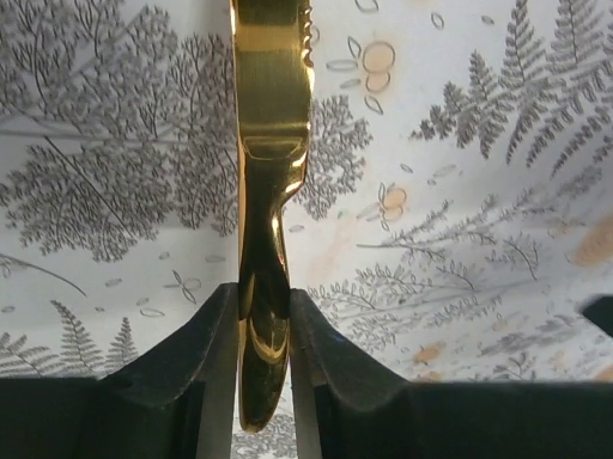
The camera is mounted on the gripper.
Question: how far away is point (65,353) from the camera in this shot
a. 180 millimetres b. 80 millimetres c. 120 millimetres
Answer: a.

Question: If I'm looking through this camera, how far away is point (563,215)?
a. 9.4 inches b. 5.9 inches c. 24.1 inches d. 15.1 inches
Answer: a.

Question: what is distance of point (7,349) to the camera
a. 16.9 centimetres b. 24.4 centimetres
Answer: a.

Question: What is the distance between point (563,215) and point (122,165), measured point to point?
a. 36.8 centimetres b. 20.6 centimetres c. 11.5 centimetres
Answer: b.

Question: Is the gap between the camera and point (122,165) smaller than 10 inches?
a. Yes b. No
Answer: a.

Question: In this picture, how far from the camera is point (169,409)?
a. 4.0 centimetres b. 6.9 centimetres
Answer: a.

